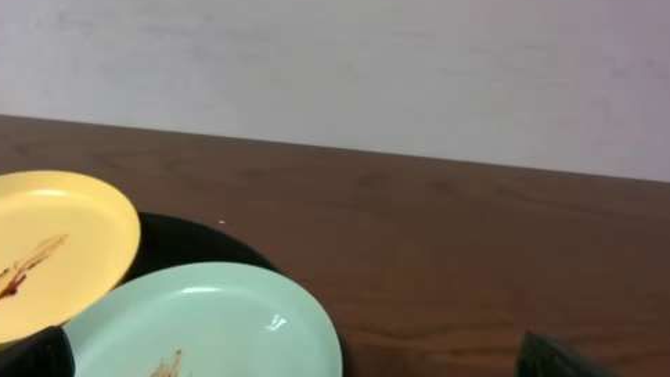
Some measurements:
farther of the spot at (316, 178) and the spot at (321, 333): the spot at (316, 178)
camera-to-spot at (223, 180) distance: 19.7 in
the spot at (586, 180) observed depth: 23.2 in
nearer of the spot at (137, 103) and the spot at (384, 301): the spot at (384, 301)
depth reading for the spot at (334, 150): 23.7 in
